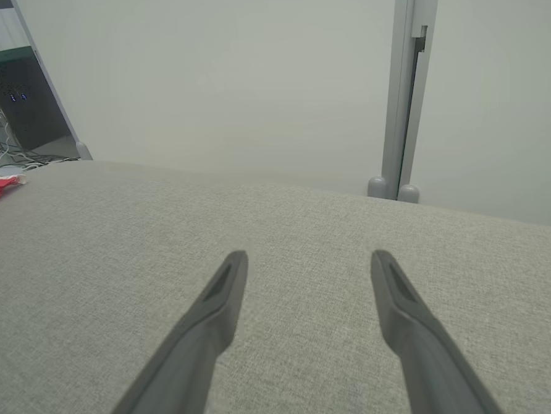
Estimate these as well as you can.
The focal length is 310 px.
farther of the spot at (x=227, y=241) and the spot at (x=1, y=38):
the spot at (x=1, y=38)
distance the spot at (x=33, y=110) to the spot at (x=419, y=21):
2219 millimeters
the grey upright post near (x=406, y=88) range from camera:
528 millimeters
